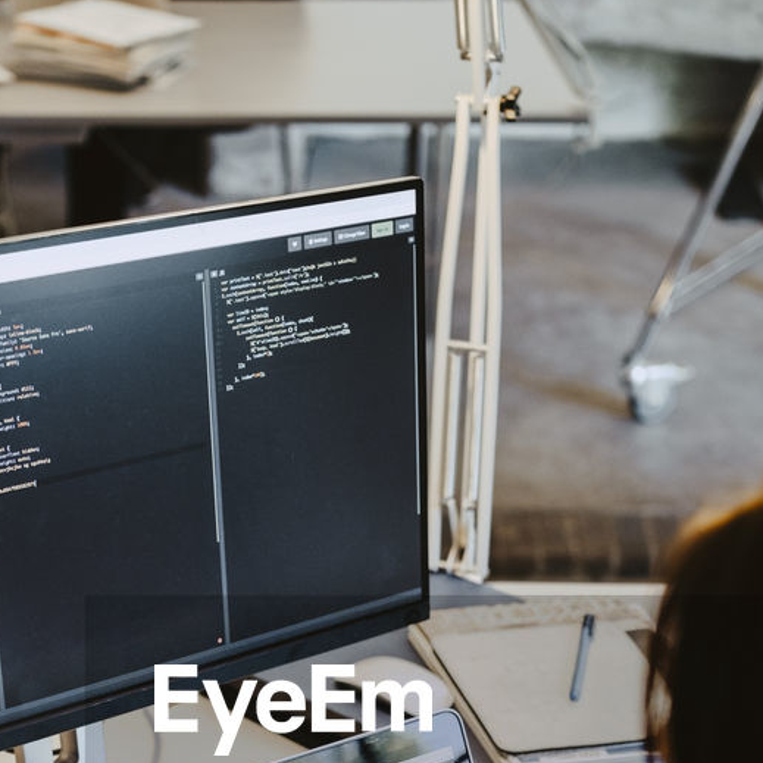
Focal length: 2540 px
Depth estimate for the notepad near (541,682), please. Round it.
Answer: 6 feet
